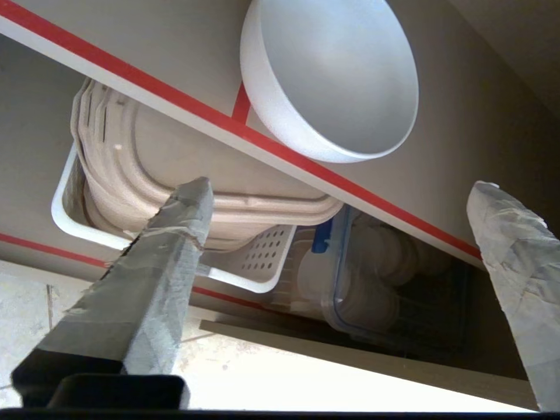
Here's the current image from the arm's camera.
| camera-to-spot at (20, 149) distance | 0.52m |
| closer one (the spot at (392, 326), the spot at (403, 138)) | the spot at (403, 138) |
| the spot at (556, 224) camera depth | 0.45m |
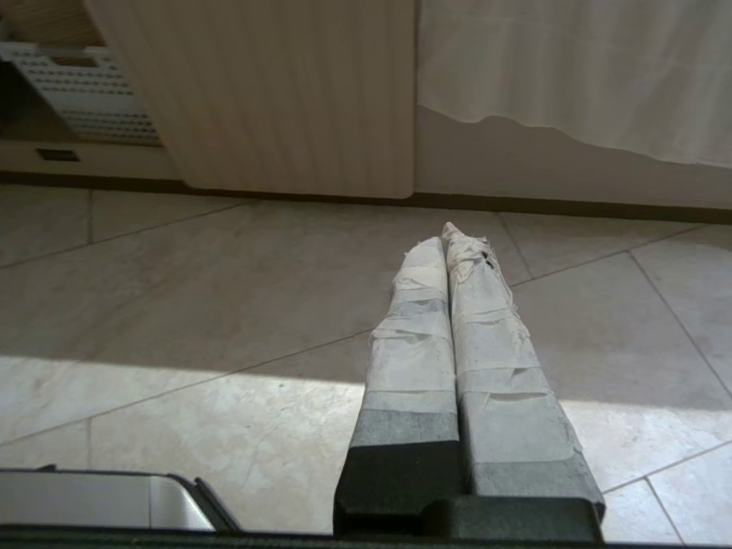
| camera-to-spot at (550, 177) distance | 0.77m |
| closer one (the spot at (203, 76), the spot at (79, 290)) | the spot at (203, 76) |
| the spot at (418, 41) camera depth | 0.60m |
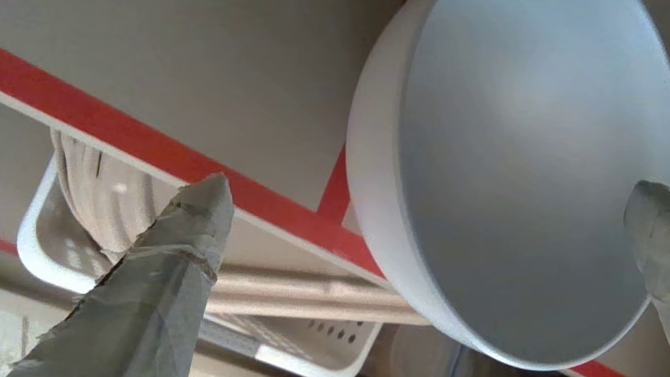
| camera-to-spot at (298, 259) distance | 0.27m |
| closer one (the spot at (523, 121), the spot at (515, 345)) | the spot at (515, 345) |
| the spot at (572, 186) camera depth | 0.17m |
